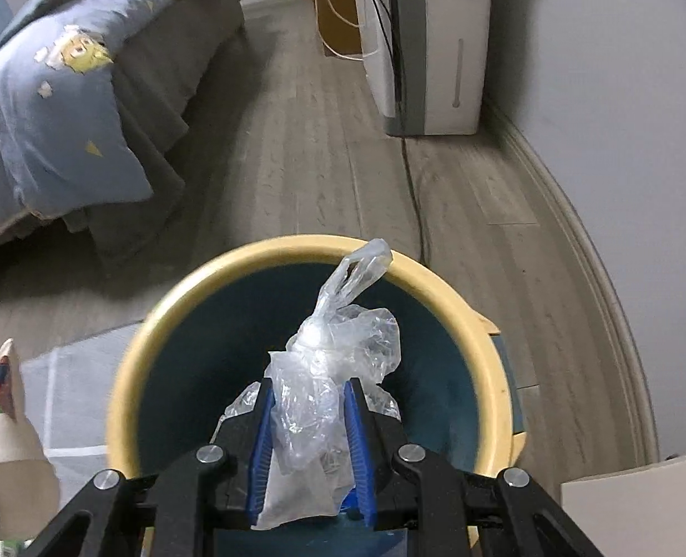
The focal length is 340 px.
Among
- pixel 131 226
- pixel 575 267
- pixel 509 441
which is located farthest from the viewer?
pixel 131 226

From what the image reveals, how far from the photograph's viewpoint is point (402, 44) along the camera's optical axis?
566 mm

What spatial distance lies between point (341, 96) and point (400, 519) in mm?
1034

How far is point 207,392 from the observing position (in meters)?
0.27

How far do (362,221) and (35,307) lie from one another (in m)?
0.80

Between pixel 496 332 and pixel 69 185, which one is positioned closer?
pixel 496 332

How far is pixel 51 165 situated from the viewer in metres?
0.38

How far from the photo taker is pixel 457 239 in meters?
0.58

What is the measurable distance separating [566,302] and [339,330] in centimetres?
52.3

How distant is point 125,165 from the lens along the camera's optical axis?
43.5 centimetres

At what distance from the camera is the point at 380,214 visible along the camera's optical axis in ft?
2.04

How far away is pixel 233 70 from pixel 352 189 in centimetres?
95.7

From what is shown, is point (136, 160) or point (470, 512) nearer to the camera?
point (470, 512)

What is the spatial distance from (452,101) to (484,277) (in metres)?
0.43

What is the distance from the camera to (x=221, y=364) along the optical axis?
0.28 metres

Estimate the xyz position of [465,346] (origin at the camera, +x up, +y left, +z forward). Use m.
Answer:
(-0.040, -0.076, 0.199)

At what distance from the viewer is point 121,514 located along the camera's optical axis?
47 millimetres

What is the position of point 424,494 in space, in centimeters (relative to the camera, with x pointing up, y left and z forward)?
(-4.5, -1.9, 6.1)

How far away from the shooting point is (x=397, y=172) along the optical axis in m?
0.69

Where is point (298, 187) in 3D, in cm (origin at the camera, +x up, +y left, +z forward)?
(19.0, 9.0, 68.5)

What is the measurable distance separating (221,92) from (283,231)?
778 mm

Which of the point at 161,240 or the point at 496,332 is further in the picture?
the point at 161,240

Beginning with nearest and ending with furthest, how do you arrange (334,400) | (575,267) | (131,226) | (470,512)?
(470,512), (334,400), (575,267), (131,226)
